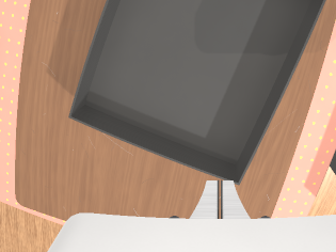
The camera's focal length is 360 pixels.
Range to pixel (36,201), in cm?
Around 53.2 centimetres
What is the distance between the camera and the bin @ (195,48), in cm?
Around 42.0 centimetres
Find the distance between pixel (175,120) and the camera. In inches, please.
Around 17.9 inches
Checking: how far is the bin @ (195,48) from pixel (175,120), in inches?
Around 3.7 inches
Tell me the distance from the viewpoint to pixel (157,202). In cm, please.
Around 50.3 centimetres
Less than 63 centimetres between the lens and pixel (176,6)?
Yes
